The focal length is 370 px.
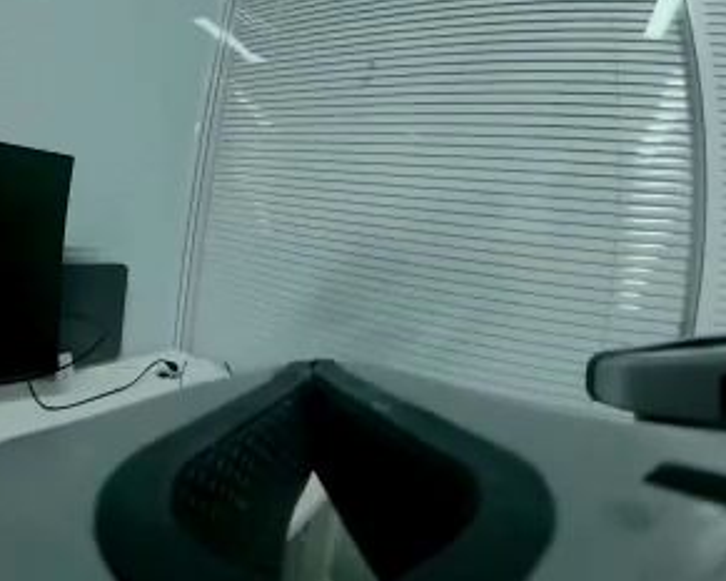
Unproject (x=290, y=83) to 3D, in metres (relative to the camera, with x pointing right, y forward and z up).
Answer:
(-0.187, 0.893, 0.554)

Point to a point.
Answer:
(305, 370)

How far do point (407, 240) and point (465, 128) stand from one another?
279mm

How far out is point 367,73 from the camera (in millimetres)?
822

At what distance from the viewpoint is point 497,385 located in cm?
80.5

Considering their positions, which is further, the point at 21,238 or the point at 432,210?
the point at 432,210

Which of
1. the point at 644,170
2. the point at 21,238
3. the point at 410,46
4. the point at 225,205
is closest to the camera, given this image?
the point at 21,238

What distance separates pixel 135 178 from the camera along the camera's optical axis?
813 mm

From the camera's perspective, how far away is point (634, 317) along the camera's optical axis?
707 millimetres

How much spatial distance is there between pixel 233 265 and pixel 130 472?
0.990 metres

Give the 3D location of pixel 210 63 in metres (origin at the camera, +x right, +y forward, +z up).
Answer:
(-0.448, 0.913, 0.663)

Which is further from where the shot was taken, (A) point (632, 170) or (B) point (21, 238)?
(A) point (632, 170)

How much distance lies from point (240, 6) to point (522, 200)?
1028mm

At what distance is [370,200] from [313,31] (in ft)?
1.701

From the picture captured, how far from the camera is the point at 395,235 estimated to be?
843mm

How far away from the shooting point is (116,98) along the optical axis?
689 millimetres

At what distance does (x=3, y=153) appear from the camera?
397 millimetres

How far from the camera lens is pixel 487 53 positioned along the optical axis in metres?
0.731
